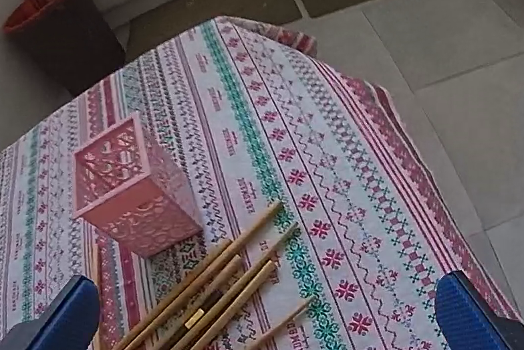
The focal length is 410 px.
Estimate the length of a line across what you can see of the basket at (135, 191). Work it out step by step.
Real size ≈ 12.1 cm
Opposite edges: (94, 136), (163, 250)
Size in pixels = √((163 − 94)² + (250 − 136)²) = 133 px
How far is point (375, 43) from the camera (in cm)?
81.5
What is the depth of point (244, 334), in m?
0.304
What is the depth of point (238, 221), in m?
0.365
